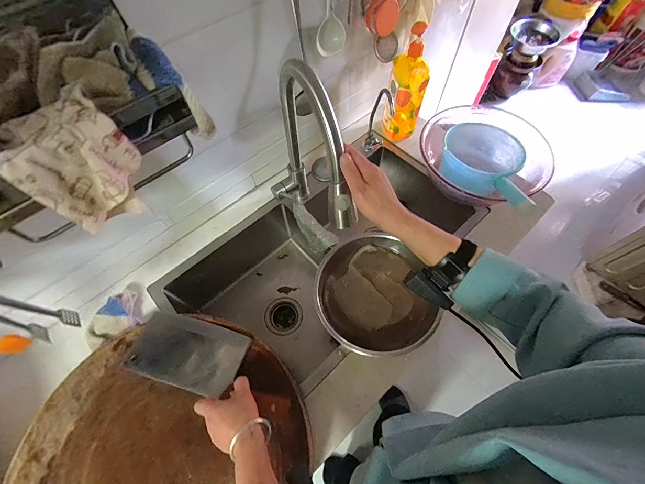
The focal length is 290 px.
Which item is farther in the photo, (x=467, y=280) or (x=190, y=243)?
(x=190, y=243)

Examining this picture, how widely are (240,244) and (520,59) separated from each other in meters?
1.476

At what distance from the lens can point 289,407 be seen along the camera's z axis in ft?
1.558

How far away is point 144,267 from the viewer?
71.7cm

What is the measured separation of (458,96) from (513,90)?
0.281 metres

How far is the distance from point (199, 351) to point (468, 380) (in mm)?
1133

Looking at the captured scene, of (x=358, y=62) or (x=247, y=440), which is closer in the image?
(x=247, y=440)

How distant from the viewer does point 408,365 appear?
1255 mm

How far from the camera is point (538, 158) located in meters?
0.689

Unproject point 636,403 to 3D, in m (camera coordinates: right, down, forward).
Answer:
(0.211, 0.108, 0.196)

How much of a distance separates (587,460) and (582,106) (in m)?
1.737

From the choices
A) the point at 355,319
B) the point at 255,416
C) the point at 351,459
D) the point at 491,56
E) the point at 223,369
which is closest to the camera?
the point at 255,416

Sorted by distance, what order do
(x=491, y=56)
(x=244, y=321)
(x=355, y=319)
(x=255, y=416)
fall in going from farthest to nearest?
(x=491, y=56) → (x=244, y=321) → (x=355, y=319) → (x=255, y=416)

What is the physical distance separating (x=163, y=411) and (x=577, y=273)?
4.873 feet

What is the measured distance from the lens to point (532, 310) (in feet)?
1.131

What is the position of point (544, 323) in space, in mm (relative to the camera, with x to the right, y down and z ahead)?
(250, 92, 329)

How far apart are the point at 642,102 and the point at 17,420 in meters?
2.182

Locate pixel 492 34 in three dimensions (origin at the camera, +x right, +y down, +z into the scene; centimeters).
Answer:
(76.7, -93.7, 131.9)

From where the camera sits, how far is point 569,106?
54.87 inches

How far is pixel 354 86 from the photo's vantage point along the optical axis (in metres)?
0.810

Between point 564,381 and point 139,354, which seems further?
point 139,354

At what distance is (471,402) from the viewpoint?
117.2cm

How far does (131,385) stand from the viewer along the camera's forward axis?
52.5 centimetres
